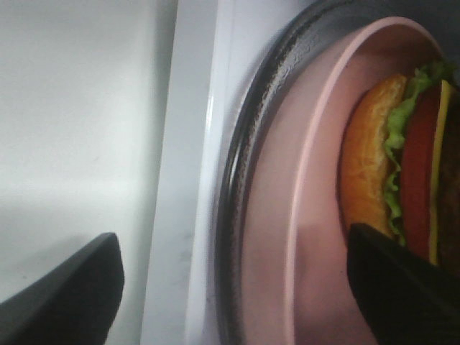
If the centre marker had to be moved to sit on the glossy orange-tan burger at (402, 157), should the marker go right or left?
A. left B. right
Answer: B.
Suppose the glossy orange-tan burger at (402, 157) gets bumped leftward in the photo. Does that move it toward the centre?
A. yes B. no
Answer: A.
